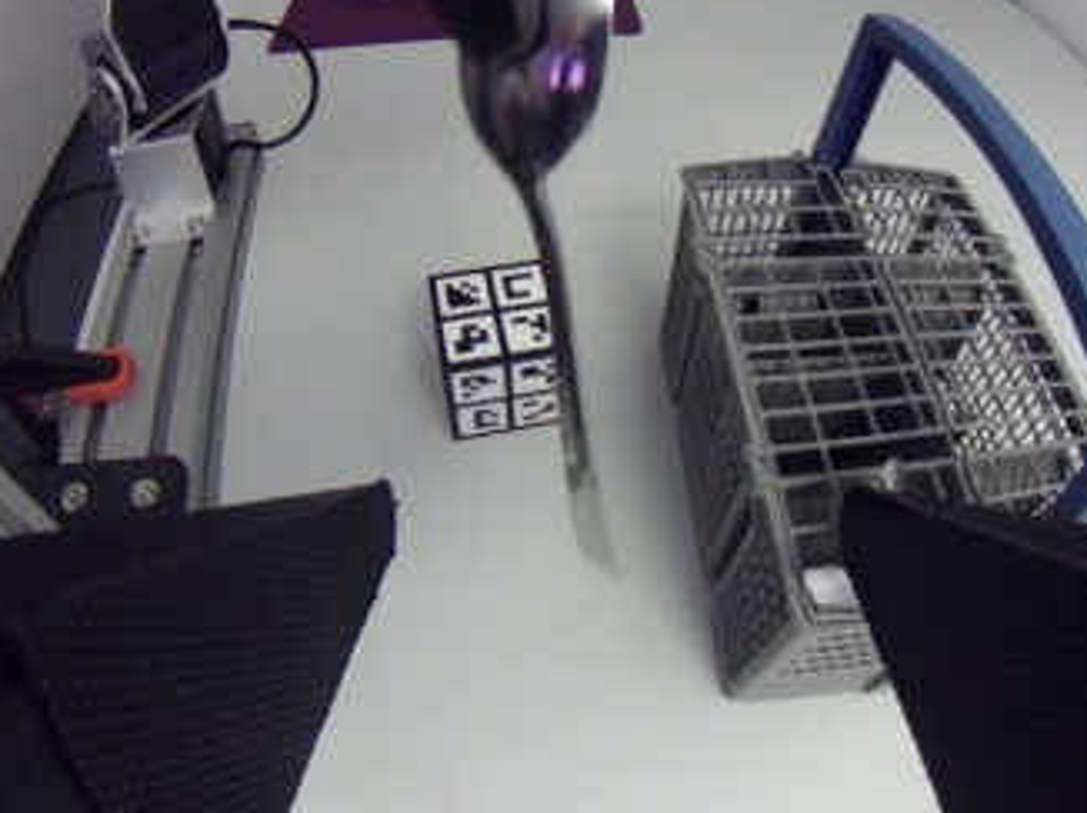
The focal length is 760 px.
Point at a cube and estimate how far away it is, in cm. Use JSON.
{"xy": [491, 301], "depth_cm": 35.8}
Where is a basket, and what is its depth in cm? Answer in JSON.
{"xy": [868, 368], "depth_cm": 27.1}
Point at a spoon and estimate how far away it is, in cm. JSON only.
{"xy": [535, 84], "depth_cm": 9.0}
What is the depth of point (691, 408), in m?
0.35
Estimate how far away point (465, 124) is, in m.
0.55
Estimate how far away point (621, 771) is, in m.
0.27
